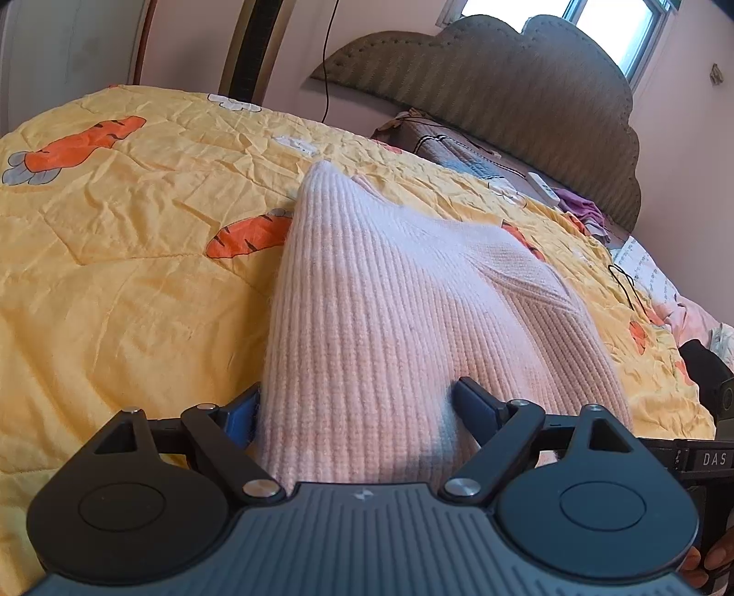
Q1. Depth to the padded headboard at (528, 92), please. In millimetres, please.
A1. Somewhere near 1130 mm.

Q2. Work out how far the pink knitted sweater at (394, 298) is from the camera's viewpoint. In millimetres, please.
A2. It's 143 mm away.

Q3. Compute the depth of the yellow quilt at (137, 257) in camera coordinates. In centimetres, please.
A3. Looks like 18.8 cm.

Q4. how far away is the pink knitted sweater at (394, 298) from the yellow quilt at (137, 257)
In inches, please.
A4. approx 6.6 in

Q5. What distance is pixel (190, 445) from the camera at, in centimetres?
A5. 8.3 cm from the camera.

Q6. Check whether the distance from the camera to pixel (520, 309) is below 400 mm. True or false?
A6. true

